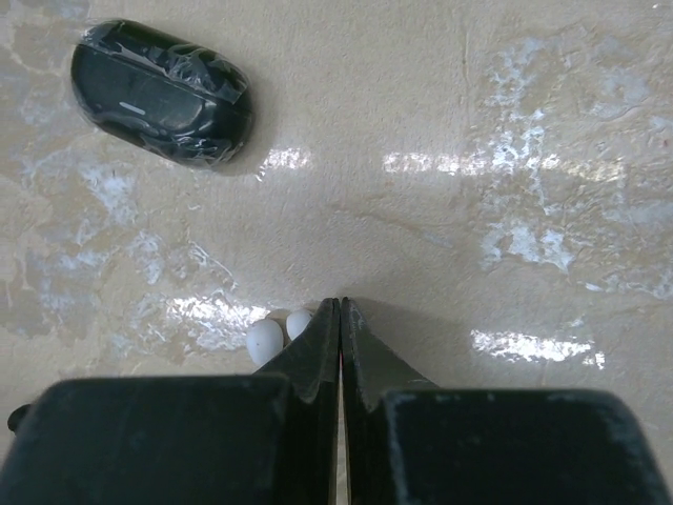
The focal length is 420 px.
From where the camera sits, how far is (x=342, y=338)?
0.106m

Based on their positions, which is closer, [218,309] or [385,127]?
[385,127]

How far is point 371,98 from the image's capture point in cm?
14.3

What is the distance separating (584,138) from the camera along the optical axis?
0.131 metres

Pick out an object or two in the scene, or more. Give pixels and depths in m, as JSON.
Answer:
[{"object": "black closed case", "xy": [161, 94], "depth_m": 0.132}]

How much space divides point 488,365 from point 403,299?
0.123 feet

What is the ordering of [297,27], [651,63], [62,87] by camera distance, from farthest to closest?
1. [62,87]
2. [297,27]
3. [651,63]

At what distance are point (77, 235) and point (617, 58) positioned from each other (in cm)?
20.9

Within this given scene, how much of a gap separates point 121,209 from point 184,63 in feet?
0.226

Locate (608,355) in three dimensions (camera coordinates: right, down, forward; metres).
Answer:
(0.088, 0.032, 0.136)

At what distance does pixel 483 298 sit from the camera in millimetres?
142

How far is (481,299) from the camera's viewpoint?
0.467ft

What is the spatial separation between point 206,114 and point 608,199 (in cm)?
13.1

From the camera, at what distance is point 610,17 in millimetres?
125

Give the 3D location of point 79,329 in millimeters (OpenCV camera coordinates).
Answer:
(-115, 31, 178)

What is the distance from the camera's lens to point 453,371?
0.483 feet

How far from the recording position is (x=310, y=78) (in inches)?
5.75

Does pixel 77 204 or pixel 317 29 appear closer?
pixel 317 29
